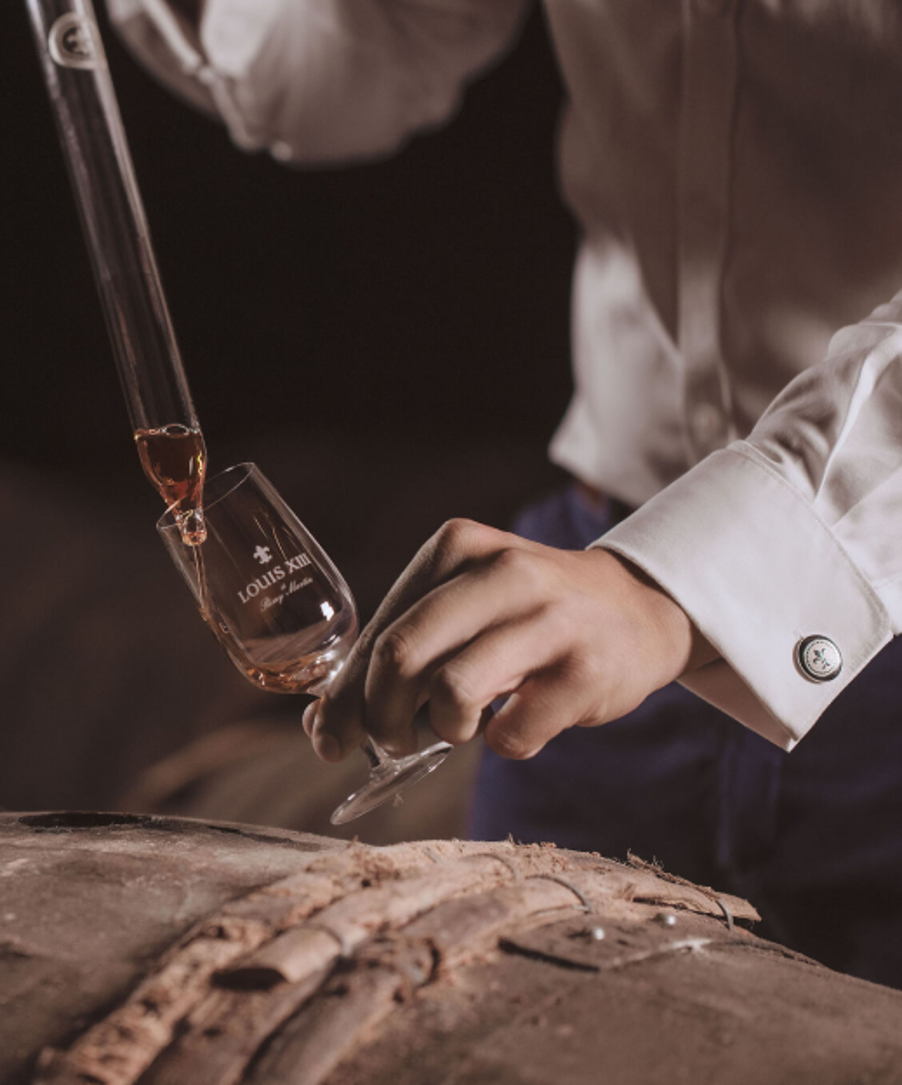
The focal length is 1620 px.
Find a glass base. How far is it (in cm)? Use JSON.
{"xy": [391, 781], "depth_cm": 68.5}
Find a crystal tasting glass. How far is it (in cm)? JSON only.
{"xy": [282, 607], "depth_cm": 67.5}
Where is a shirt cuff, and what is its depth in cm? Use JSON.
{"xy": [756, 588], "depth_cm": 64.8}
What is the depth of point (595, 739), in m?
0.900
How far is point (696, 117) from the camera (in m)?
0.797
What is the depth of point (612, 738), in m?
0.888
